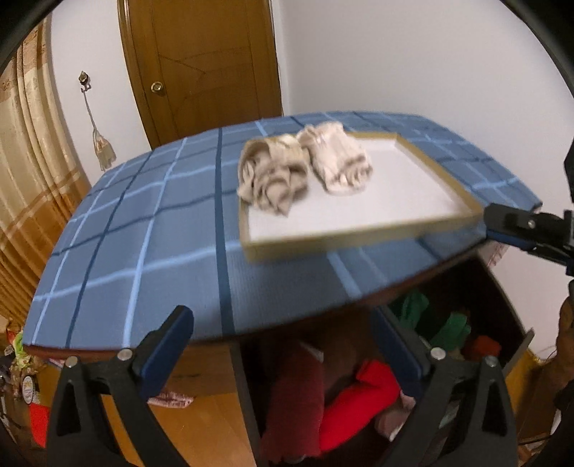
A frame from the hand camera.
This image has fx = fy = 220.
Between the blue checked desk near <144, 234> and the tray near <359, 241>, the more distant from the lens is the blue checked desk.
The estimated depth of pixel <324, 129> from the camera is 272 mm.
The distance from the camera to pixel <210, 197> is 285 mm.
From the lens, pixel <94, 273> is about 210 mm away.
